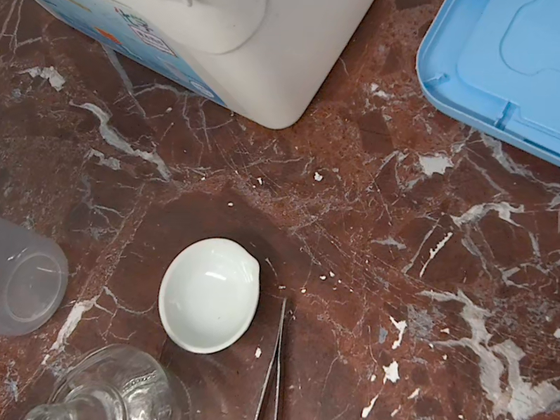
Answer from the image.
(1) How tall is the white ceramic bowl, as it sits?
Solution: 0.021 m
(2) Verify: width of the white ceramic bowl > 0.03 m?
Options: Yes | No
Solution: Yes
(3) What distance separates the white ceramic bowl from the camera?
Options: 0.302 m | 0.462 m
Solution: 0.302 m
